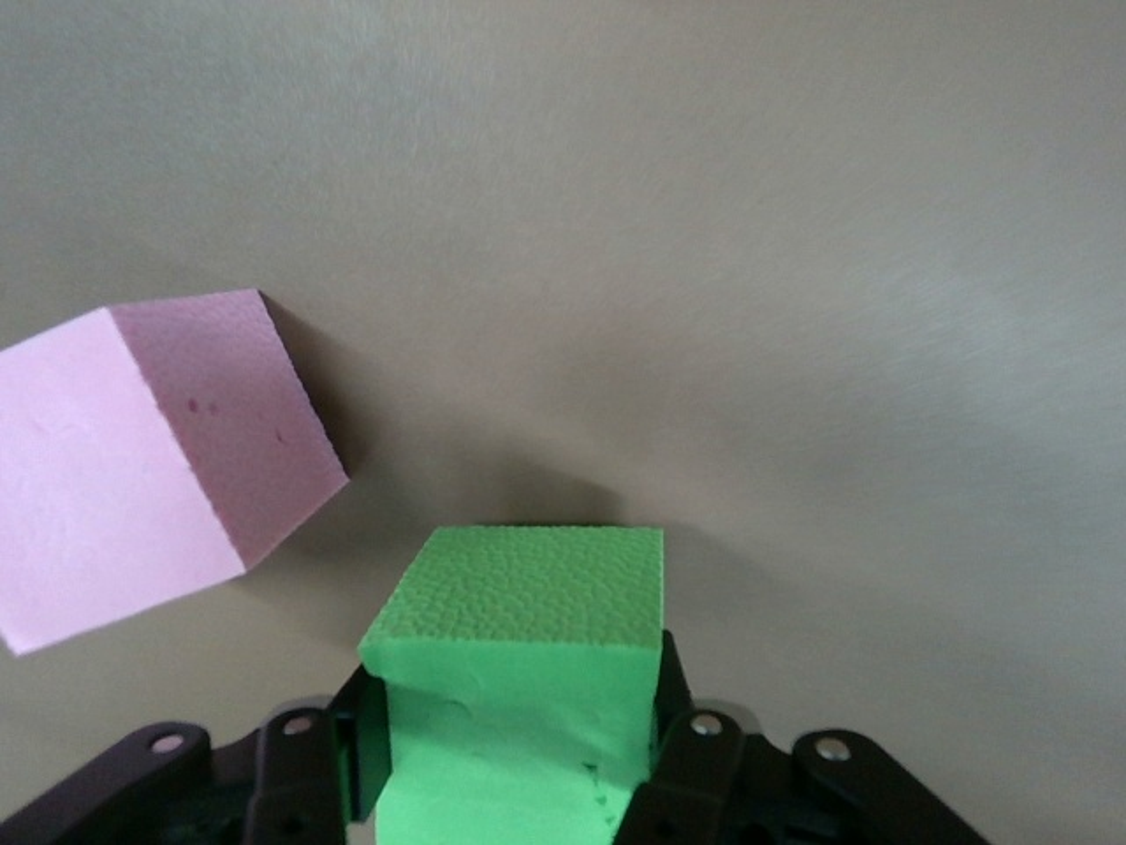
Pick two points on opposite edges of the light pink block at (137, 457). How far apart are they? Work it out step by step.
Physical size ≈ 6.0 cm
Endpoints: (85, 315), (187, 592)
Apparent size = sqrt((187 - 85)^2 + (592 - 315)^2) = 295 px
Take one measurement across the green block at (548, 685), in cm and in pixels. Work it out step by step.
Physical size ≈ 5.1 cm
Endpoints: (387, 685), (655, 685)
Apparent size = 655 - 387 = 268 px
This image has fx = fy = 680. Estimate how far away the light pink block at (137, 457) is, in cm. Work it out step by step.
Distance from the camera = focal length * physical size / apparent size = 680 * 6.0 / 295 = 13.8 cm
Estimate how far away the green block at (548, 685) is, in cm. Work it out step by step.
Distance from the camera = focal length * physical size / apparent size = 680 * 5.1 / 268 = 12.9 cm
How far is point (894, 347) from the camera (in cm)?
18.0
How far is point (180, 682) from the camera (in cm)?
22.6
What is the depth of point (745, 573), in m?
0.201
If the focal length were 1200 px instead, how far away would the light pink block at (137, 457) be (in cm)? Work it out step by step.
Distance from the camera = focal length * physical size / apparent size = 1200 * 6.0 / 295 = 24.4 cm
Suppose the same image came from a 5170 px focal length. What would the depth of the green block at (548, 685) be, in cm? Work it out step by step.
Distance from the camera = focal length * physical size / apparent size = 5170 * 5.1 / 268 = 98.4 cm
